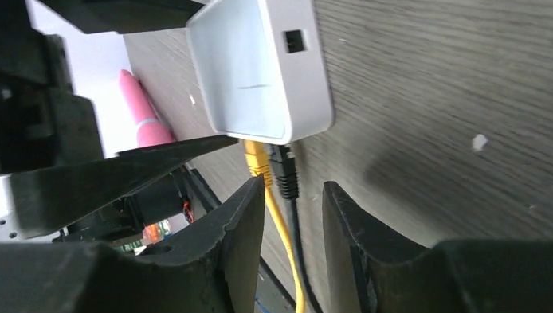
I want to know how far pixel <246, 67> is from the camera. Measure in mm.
Depth: 153 mm.
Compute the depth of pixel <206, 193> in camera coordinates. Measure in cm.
It's roughly 39.1 cm from the lens.
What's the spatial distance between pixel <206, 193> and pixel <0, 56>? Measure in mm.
Just about 273 mm.
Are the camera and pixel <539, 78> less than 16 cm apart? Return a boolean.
True
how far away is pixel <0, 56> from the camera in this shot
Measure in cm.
13.1 cm or so.
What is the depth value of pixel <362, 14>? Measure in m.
0.115 m, roughly.
